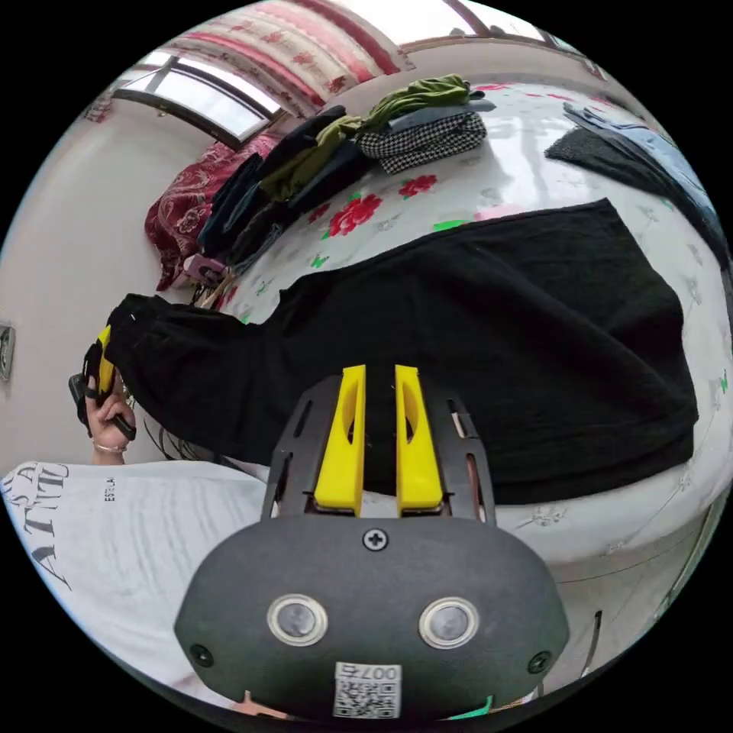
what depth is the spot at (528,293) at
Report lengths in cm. 17.0
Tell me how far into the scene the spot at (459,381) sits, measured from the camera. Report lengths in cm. 19.8
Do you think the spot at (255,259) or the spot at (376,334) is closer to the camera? spot at (376,334)
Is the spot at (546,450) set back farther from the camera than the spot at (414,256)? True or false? false
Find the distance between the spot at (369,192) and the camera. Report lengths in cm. 39.7
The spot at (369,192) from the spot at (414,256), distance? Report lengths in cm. 30.3
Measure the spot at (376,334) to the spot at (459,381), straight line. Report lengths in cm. 11.9
